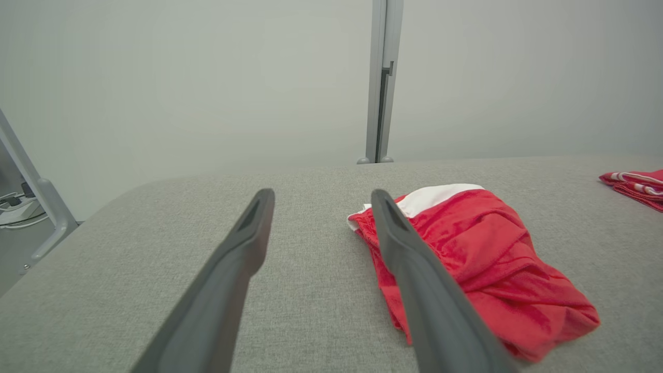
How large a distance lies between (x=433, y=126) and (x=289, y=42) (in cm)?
44.0

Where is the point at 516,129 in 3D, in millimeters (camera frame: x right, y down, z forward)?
(539, -142, 717)

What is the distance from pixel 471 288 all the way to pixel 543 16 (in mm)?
723

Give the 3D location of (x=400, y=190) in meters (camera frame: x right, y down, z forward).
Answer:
(0.102, 0.016, 0.362)

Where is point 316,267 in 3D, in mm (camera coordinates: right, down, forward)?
(-12, 88, 250)

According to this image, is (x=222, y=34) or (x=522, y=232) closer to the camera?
(x=522, y=232)

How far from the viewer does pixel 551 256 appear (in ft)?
0.800

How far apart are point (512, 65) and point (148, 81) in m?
0.924

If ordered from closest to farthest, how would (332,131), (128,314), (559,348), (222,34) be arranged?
(559,348), (128,314), (222,34), (332,131)

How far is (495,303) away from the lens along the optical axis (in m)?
0.185

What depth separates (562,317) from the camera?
0.531ft

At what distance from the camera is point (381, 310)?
21.0 cm

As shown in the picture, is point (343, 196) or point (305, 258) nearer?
point (305, 258)

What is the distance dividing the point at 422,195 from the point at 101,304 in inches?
13.05

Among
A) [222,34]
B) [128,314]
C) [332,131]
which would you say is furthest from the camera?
[332,131]

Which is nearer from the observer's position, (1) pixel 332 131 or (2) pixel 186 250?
(2) pixel 186 250

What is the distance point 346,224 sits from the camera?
0.304 metres

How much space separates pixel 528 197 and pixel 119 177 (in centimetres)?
101.0

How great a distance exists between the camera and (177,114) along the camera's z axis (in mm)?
675

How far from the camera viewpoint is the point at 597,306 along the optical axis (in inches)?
7.83

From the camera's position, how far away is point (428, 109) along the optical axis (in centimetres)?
68.8

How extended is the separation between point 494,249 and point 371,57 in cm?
55.1

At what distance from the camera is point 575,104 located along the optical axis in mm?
677
